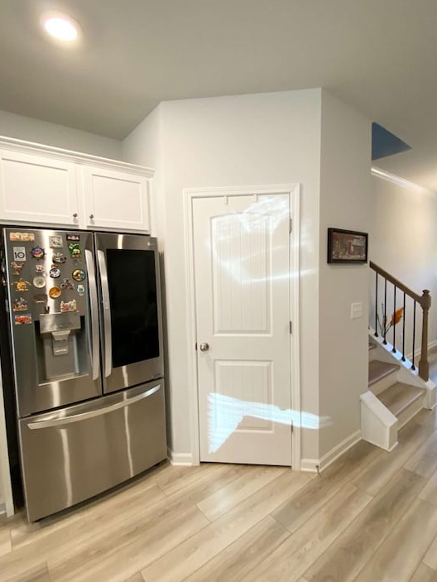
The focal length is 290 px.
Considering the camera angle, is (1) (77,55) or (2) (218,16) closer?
(2) (218,16)

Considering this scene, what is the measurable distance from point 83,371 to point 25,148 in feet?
4.54

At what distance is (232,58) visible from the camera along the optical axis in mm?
1696

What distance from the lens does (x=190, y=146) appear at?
6.98 ft

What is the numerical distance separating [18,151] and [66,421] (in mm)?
1635

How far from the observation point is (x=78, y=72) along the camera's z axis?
6.00ft

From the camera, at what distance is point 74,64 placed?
1.76 metres

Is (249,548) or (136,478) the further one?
(136,478)

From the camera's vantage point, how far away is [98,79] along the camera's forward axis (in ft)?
6.22

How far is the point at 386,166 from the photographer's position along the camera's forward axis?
140 inches

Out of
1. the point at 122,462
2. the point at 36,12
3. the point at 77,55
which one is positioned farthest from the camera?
the point at 122,462

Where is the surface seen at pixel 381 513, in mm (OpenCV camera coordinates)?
(1026, 1392, 1791)

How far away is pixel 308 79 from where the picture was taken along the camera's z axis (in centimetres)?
189

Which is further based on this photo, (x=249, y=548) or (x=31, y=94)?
(x=31, y=94)

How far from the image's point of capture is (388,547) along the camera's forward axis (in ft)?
5.14

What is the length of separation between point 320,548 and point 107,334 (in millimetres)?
1737

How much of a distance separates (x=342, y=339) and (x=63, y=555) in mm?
2235

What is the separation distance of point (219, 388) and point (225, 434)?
364 millimetres

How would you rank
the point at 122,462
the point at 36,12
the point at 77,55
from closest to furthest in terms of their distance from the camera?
the point at 36,12
the point at 77,55
the point at 122,462

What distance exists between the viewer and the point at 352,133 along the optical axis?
7.33 ft

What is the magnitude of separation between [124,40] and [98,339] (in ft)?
5.54

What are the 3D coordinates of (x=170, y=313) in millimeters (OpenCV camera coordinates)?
(-366, 170, 2244)

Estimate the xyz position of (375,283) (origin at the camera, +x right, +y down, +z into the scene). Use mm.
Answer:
(2082, -101, 3788)
